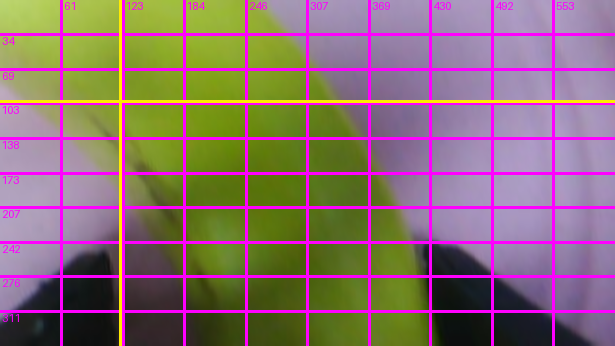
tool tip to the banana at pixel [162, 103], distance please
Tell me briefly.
The Euclidean distance from the gripper fingertips to the banana at pixel [162, 103] is 4.3cm.
